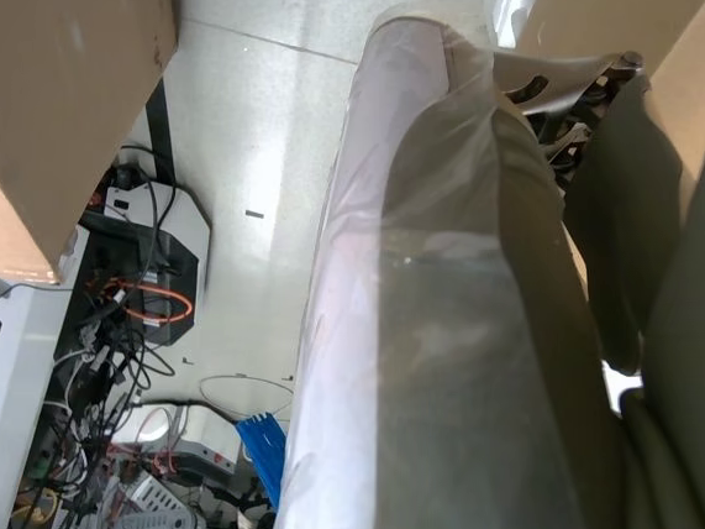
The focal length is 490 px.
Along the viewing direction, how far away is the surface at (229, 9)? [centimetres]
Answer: approx. 71.2 cm
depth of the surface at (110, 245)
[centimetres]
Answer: approx. 91.1 cm
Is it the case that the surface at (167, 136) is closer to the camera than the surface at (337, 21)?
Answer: no
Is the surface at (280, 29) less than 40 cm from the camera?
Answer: no
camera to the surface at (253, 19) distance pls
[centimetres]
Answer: approx. 71.9 cm
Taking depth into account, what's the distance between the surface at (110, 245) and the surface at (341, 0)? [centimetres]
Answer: approx. 59.3 cm
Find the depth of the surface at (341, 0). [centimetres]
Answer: approx. 67.0 cm
